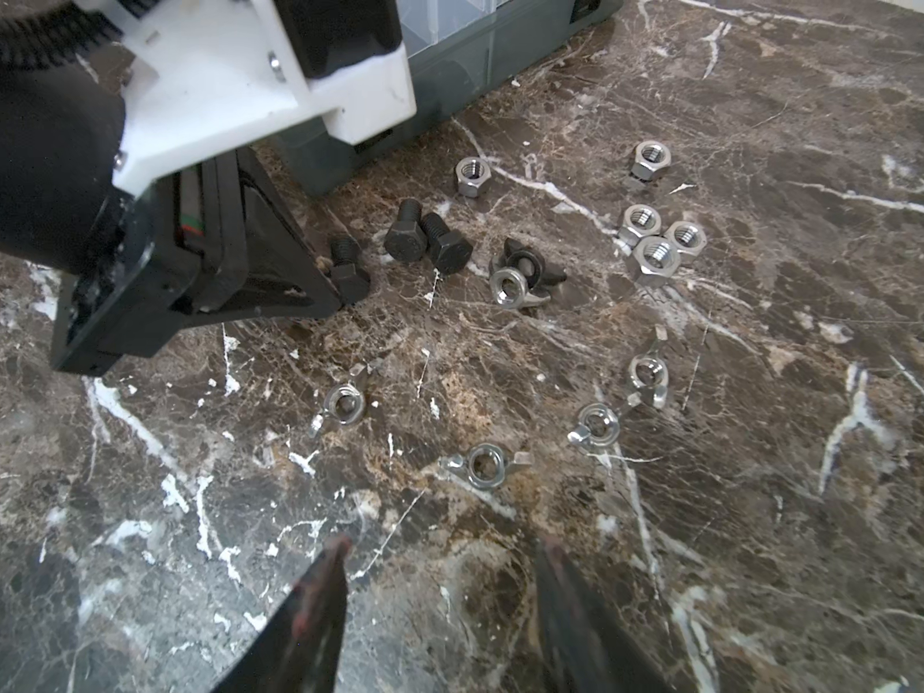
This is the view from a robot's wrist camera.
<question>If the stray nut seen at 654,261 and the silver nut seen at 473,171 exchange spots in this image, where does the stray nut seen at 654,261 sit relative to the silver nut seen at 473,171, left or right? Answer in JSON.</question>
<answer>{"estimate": "left"}</answer>
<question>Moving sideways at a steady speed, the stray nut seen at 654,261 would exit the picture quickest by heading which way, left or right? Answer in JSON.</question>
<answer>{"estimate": "right"}</answer>
